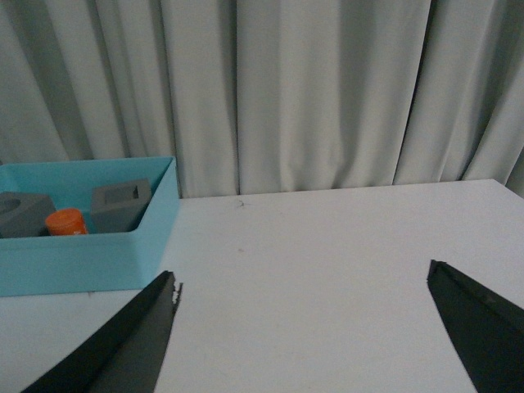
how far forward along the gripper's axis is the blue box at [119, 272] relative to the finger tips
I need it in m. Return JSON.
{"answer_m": 0.253}

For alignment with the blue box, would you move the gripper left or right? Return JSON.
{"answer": "left"}

